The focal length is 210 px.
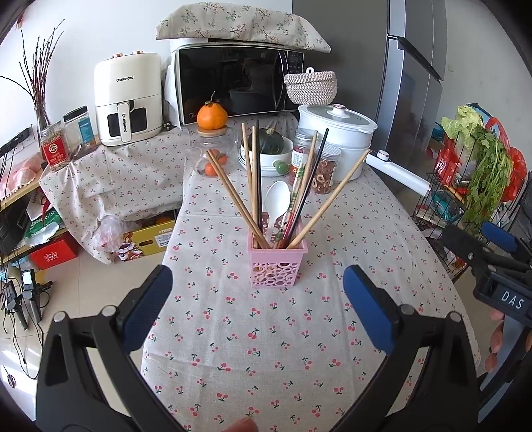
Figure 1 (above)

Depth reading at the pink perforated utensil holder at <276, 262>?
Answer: 0.267 metres.
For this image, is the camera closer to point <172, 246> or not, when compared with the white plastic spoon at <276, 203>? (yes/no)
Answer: No.
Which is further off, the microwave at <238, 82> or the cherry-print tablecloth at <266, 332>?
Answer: The microwave.
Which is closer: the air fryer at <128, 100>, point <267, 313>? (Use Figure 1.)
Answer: Point <267, 313>.
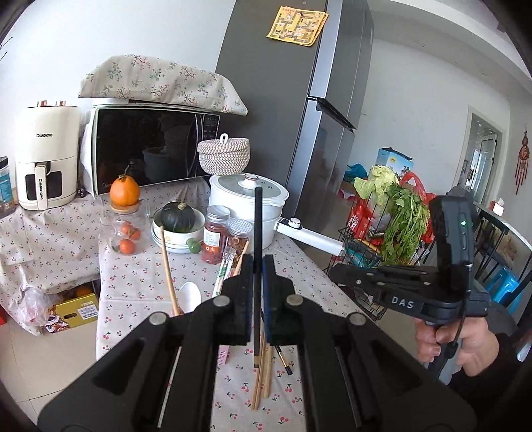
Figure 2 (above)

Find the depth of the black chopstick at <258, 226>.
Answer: 0.135 metres.
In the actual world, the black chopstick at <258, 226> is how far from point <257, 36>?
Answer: 0.983 metres.
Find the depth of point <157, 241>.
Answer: 0.493 metres.
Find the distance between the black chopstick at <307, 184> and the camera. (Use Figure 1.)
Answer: 0.272 metres.
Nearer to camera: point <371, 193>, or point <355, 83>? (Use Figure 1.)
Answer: Point <371, 193>.
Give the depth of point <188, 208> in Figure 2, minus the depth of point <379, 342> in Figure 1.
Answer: 0.485 metres.
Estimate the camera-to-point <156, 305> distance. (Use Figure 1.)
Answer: 0.084 metres.
